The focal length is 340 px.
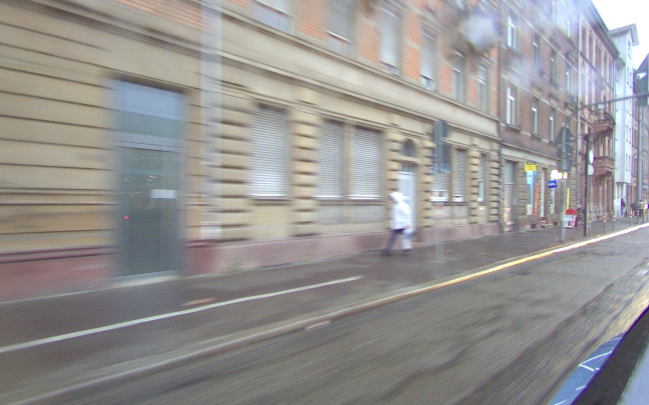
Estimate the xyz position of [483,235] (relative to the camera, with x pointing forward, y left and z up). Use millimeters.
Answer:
(13551, -6370, -1278)

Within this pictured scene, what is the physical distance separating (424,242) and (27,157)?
32.5 feet

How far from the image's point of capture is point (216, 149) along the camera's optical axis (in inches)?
254

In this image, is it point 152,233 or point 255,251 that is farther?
point 255,251

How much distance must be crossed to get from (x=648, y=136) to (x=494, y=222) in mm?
49681

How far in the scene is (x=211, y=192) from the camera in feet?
20.4

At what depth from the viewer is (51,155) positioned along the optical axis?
190 inches

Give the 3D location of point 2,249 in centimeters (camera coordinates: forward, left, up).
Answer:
(450, 436, -61)

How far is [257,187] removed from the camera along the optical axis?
290 inches

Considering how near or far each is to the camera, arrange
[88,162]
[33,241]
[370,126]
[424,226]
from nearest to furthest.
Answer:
1. [33,241]
2. [88,162]
3. [370,126]
4. [424,226]

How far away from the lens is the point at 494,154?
14.4 meters

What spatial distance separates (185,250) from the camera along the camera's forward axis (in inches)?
250

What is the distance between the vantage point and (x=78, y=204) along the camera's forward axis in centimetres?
505

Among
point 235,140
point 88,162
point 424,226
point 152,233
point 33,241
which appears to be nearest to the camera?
point 33,241

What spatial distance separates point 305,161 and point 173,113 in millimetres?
2955

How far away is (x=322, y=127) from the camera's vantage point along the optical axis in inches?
335

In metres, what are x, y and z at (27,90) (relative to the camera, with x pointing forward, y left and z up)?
(4.65, 4.17, 1.52)

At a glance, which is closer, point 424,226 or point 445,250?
point 445,250

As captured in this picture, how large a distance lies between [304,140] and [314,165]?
0.61 m

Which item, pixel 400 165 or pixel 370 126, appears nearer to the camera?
pixel 370 126

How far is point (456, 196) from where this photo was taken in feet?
42.3

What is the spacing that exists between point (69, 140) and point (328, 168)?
5436 millimetres

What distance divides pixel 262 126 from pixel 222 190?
1.79 metres
